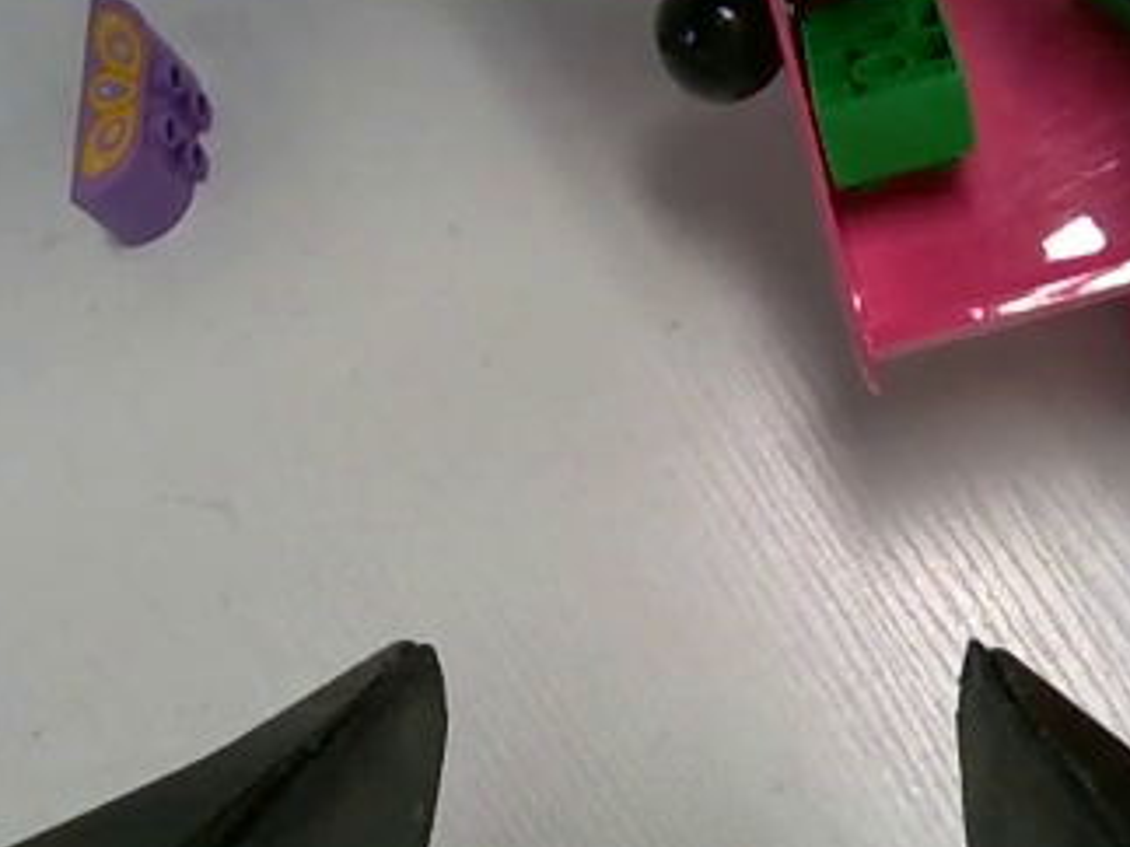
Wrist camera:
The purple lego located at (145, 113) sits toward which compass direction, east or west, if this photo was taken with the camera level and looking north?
west

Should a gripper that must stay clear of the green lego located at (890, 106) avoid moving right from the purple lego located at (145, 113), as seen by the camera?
yes

